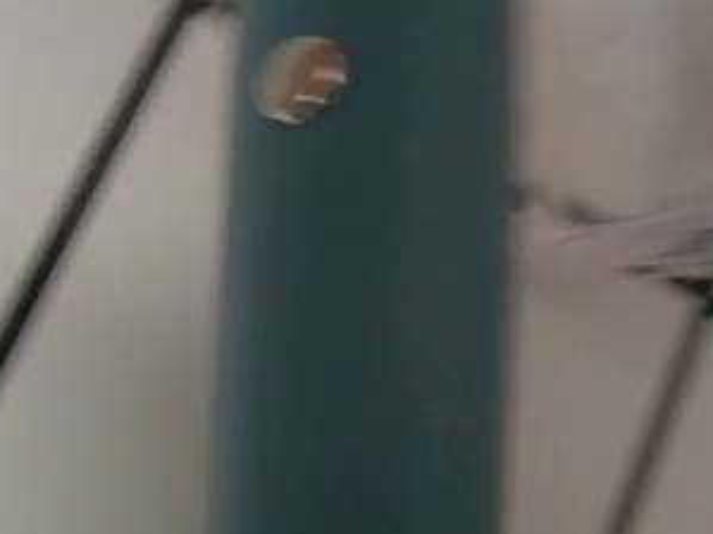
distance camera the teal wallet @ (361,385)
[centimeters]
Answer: About 5.0 cm from the camera.
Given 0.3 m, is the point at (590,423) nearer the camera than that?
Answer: yes
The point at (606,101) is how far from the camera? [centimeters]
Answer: Roughly 16.4 cm from the viewpoint.
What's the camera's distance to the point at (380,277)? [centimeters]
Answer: I'd say 5.1 cm.
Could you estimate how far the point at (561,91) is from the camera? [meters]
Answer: Looks like 0.162 m.
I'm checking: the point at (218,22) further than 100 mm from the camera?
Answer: yes
